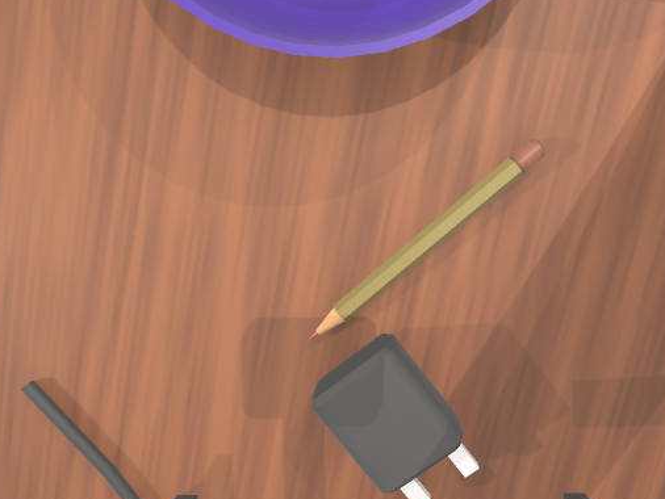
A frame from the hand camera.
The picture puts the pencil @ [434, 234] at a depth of 181 millimeters.
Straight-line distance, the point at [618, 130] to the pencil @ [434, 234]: 74 millimeters.
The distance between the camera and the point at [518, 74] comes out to 178 millimeters.
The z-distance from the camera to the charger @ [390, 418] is 173 millimeters.
